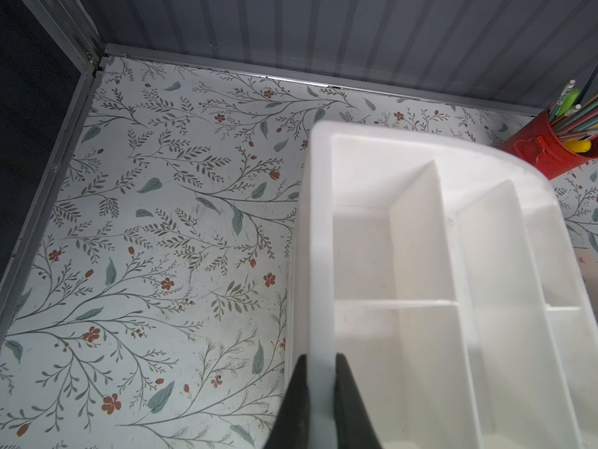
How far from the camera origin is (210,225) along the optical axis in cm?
36.3

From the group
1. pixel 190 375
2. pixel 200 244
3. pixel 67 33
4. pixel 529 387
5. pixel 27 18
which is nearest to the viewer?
pixel 529 387

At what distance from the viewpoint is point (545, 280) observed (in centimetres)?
14.5

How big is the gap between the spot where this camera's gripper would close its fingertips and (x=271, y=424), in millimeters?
265

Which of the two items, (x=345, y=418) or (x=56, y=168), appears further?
(x=56, y=168)

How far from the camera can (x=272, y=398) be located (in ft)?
1.00

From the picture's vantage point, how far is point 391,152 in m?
0.13

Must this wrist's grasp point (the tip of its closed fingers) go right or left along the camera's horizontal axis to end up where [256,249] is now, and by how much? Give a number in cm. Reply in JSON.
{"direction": "left", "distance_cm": 6.5}

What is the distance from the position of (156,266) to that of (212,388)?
15.8cm

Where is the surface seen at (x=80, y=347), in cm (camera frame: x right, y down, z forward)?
(-24.7, 13.1, 30.9)

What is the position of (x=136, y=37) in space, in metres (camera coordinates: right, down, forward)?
(-0.276, -0.301, 0.457)

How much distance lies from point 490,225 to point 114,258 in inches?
15.97

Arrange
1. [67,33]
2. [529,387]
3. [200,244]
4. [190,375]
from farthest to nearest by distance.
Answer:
[67,33] > [200,244] > [190,375] > [529,387]

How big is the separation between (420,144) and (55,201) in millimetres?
448

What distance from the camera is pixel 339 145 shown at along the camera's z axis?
0.412ft

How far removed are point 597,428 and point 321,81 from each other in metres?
0.50

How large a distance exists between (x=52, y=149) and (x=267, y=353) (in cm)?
44.0

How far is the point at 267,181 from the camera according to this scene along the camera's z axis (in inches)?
15.33

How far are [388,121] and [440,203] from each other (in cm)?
36.5

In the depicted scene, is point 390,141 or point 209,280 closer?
point 390,141

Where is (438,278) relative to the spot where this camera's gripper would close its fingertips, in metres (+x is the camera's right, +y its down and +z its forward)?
(0.066, -0.023, 0.033)

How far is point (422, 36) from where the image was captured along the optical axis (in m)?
0.41

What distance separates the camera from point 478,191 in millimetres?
155

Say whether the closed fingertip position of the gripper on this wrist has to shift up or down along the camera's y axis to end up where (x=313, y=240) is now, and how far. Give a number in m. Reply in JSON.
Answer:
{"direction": "up", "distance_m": 0.045}

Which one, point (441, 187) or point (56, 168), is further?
point (56, 168)

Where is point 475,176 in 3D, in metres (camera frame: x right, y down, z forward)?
(0.108, -0.027, 0.145)

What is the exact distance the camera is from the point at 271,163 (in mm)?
399
